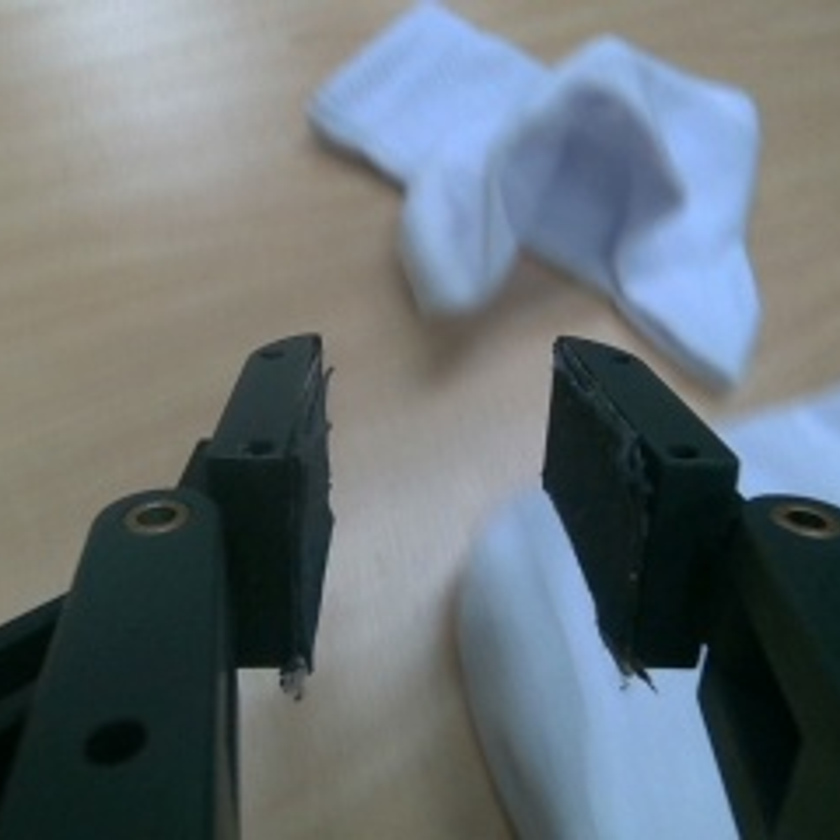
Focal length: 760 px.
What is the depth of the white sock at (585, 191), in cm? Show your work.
True span ~ 12.3 cm
Endpoints: (312, 122), (742, 231)
Span in pixels = sqrt((742 - 312)**2 + (231 - 122)**2) = 444 px
Depth = focal length * true span / span in pixels = 760 * 12.3 / 444 = 21.1 cm
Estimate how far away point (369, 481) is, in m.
0.16
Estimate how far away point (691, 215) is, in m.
0.20
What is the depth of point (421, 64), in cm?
23.3
